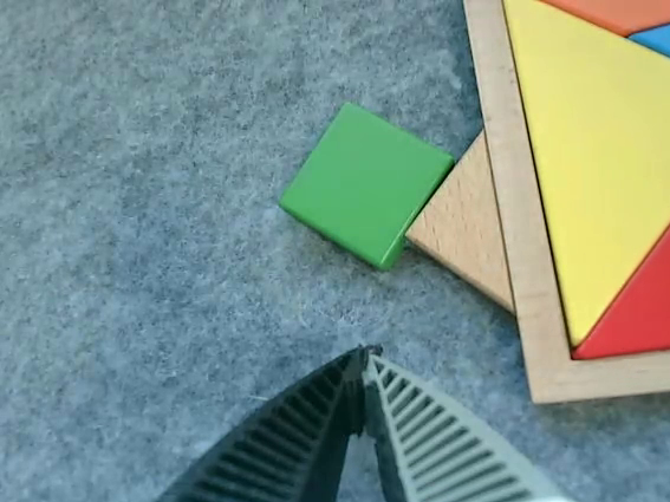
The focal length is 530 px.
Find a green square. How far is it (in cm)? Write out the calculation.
Pixel: (369, 176)
Edge pixels: (332, 239), (398, 128)
Size in the image = √((398 − 332)² + (239 − 128)²) = 129 px
True size ≈ 3.4 cm
Distance = focal length × true size ÷ size in the image = 530 × 3.4 ÷ 129 = 14.0 cm
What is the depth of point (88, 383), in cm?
16.5
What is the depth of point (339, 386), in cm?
11.4
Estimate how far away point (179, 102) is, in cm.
17.6
